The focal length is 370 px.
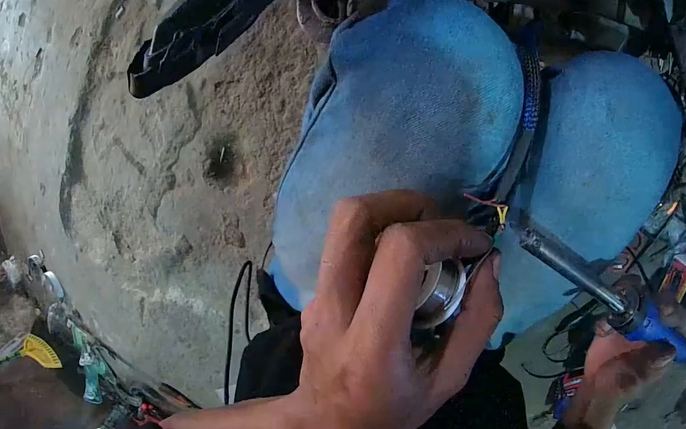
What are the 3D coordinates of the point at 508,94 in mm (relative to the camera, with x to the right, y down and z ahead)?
(75, -54, 149)

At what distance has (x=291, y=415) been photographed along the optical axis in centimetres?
19.3

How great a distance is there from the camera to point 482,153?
0.162m

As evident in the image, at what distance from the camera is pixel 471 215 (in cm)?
17.4

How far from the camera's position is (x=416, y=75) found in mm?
150

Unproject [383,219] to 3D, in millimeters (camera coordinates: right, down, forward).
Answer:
(16, 2, 145)

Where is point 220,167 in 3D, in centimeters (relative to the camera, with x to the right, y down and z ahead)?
(-24.2, -8.7, 69.0)

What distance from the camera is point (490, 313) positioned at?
0.516ft

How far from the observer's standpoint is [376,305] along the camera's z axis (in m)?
0.131

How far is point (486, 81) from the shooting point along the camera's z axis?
146mm

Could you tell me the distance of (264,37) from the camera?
59.2 cm

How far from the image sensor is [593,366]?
0.262 m
